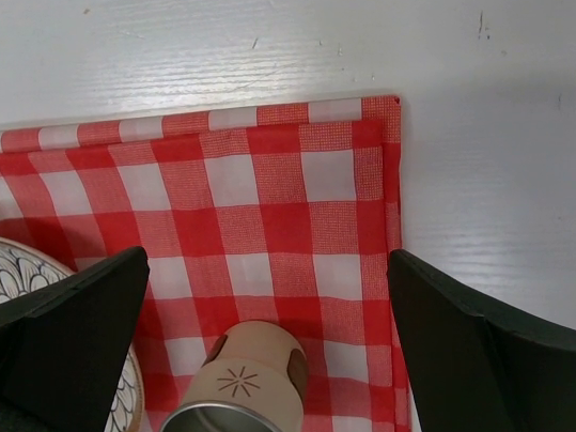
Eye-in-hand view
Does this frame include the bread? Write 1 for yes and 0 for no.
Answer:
0
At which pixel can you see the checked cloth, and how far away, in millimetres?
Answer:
(x=283, y=185), 240mm
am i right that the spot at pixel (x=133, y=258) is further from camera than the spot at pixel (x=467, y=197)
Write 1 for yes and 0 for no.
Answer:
0
